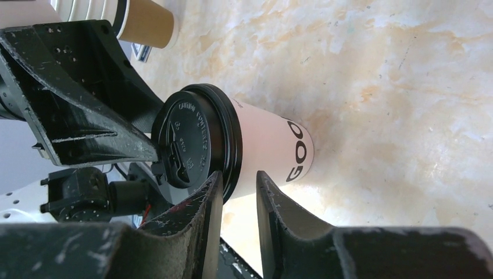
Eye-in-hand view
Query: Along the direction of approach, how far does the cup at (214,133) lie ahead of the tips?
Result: about 0.7in
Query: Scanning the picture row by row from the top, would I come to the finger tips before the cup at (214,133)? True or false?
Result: false
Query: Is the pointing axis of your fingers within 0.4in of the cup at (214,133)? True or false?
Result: false
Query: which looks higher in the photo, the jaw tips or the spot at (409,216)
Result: the jaw tips
